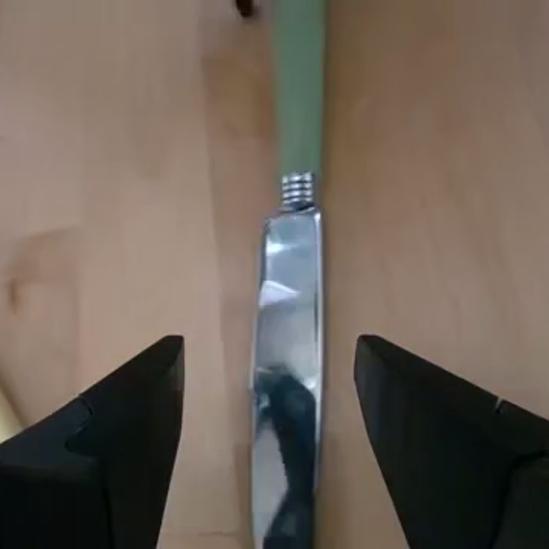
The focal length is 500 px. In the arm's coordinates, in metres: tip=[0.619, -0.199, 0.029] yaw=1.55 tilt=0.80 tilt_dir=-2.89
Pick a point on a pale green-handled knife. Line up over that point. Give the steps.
Pale green-handled knife: pixel (288, 337)
Spot straight below the gripper: (279, 375)
Error right in the picture ≈ 0.003 m
Error up in the picture ≈ 0.009 m
Picture right, in the arm's axes = (cos(yaw), sin(yaw)) = (cos(1.55), sin(1.55)) = (0.021, 1.000)
Picture up, in the arm's axes = (-sin(yaw), cos(yaw)) = (-1.000, 0.021)
Move = error right × picture right + error up × picture up = 0.003 × (0.021, 1.000) + 0.009 × (-1.000, 0.021) = (-0.009, 0.003) m
Goal = tip + move = (0.619, -0.199) + (-0.009, 0.003) = (0.610, -0.196) m
Length of the move = √((-0.009)² + 0.003²) = 0.009 m
Lined up before the move (within 0.02 m)? 0.009 < 0.02, so yes
